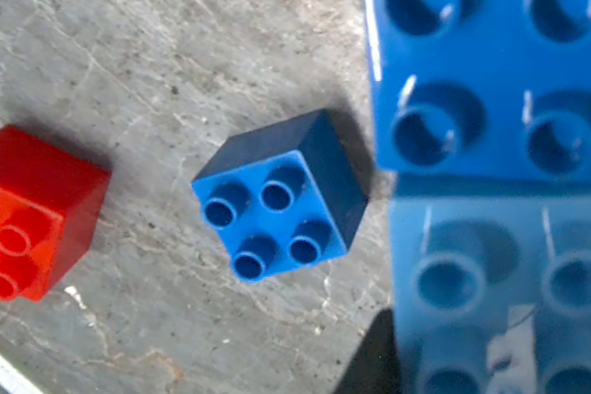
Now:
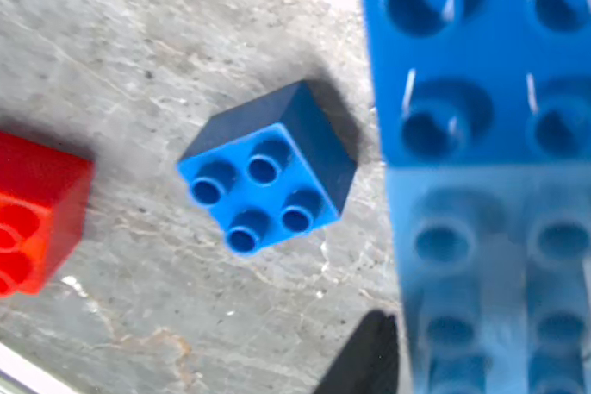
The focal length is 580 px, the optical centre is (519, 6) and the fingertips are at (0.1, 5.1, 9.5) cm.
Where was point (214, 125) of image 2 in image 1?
[231, 146]
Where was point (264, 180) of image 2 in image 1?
[276, 207]
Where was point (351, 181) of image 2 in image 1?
[361, 216]
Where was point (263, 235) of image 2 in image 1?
[269, 263]
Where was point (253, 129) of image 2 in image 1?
[271, 154]
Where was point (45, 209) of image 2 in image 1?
[58, 215]
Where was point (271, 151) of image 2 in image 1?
[287, 178]
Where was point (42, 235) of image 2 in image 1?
[52, 242]
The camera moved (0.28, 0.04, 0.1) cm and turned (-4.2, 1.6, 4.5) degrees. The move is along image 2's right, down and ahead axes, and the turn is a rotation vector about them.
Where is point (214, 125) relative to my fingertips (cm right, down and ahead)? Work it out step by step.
In image 1: (231, 146)
Lens distortion: small
Without the rotation = (231, 146) rotated by (4.2, -1.6, -4.5) degrees = (226, 126)
Shift in x = 226 - 214 = 12 px
Pixels from centre = 226 - 519 = -293 px
Depth = (focal length * move right - pixels from centre * move ahead) / shift = (580 * 0.28 - (-293) * 0.1) / 12 = (162.4 - (-29.3)) / 12 = 191.7 / 12 = 16.0 cm
Right of the camera ≈ -8.5 cm
Down from the camera ≈ 3.0 cm
Offset = (right, down, depth) - fingertips = (-8.5, 3.0, 16.0) - (0.1, 5.1, 9.5) = (-8.6, -2.1, 6.5) cm
Between the fingers? no
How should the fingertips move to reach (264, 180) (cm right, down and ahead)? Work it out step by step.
In image 1: (276, 207)
Lens distortion: small, but non-square pixels can throw off triangulation
Estimated depth ≈ 14.5 cm
Right of the camera ≈ -6.4 cm
Down from the camera ≈ 4.0 cm
Offset = (right, down, depth) - fingertips = (-6.4, 4.0, 14.5) - (0.1, 5.1, 9.5) = (-6.5, -1.1, 5.0) cm
Between the fingers? no
